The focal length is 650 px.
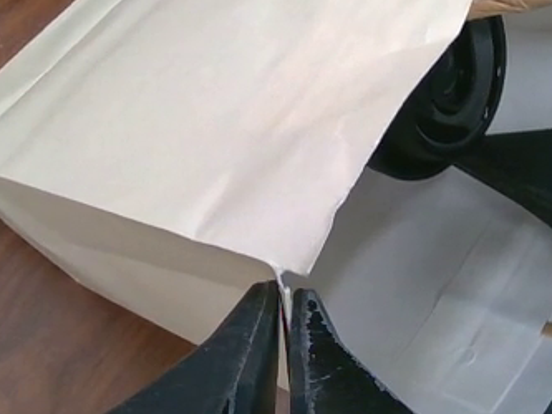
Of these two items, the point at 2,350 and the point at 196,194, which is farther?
the point at 2,350

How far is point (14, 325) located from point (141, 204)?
0.213 metres

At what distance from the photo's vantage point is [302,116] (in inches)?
6.80

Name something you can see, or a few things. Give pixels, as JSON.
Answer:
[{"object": "bag", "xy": [261, 70]}]

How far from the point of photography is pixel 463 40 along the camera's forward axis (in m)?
0.232

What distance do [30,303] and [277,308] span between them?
0.278 metres

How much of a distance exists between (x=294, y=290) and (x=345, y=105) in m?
0.054

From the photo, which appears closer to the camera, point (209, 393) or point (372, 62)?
point (209, 393)

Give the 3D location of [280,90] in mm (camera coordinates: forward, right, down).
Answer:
(186, 2, -34)

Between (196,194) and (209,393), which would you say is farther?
(196,194)

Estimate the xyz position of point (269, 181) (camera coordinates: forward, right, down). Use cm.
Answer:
(16.4, -0.1, -0.7)

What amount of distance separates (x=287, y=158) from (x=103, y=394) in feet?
0.817

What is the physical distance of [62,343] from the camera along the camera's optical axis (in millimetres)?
366

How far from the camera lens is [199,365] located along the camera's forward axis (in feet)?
0.318

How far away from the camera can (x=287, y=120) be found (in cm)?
17.6

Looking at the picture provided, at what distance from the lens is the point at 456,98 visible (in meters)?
0.236

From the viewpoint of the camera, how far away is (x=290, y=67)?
190 millimetres

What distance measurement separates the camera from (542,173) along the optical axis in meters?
0.218
